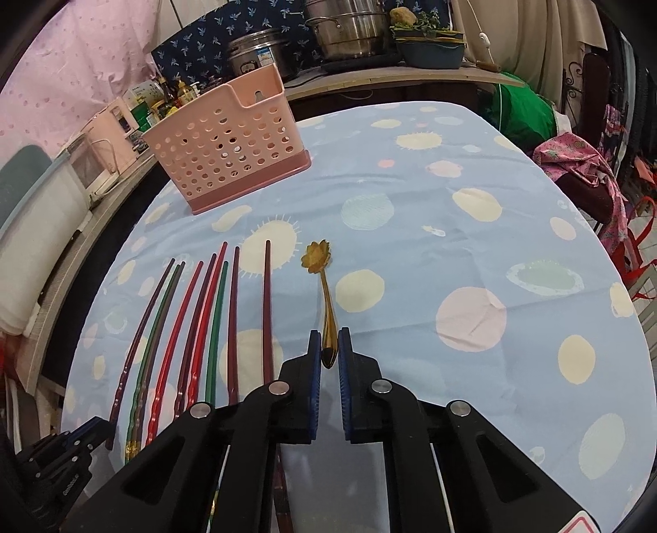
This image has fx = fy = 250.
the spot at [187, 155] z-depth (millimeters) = 255
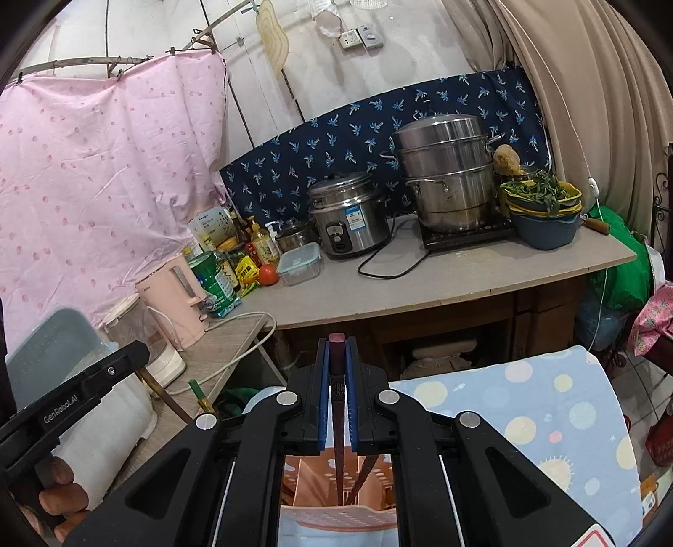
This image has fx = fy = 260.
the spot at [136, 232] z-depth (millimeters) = 669
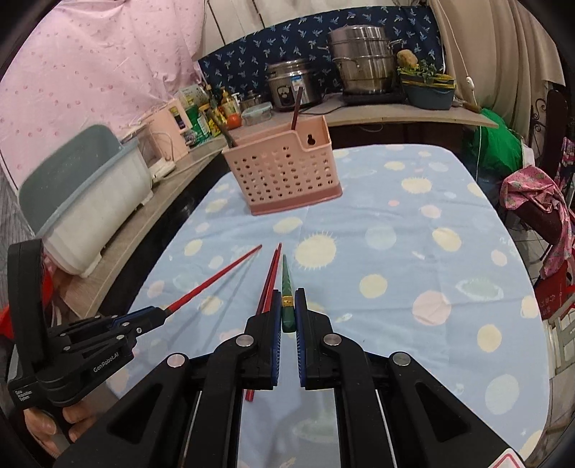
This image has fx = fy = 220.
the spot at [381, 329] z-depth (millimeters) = 216
